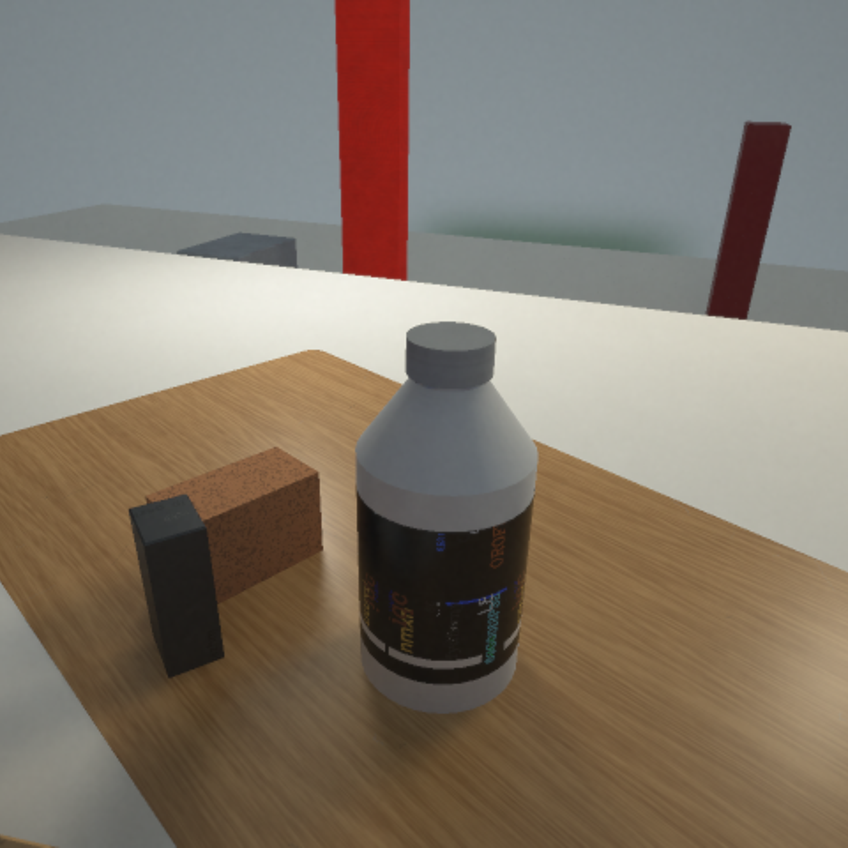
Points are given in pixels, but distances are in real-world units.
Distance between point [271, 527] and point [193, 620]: 6.3 cm
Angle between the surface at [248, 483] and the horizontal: 0 degrees
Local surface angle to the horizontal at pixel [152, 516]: 0 degrees
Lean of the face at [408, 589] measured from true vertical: 0 degrees
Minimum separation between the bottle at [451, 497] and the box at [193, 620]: 5.6 cm
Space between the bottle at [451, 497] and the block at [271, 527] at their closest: 5.6 cm
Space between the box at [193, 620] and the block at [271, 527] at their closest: 0.4 cm
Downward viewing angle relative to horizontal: 26 degrees
